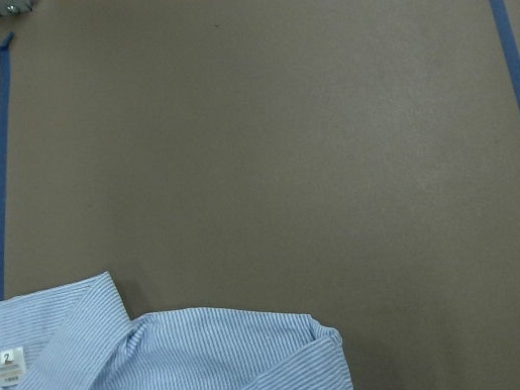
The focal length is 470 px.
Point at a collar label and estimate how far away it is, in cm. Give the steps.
Position in the image: (8, 363)
Edges: (5, 349), (12, 385)
Apparent size = √((12 − 5)² + (385 − 349)²) = 37 px
True size ≈ 2.5 cm
Depth = focal length × true size ÷ apparent size = 470 × 2.5 ÷ 37 = 31.8 cm
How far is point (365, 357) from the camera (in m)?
0.298
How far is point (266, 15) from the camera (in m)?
0.371
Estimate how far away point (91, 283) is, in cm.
33.0
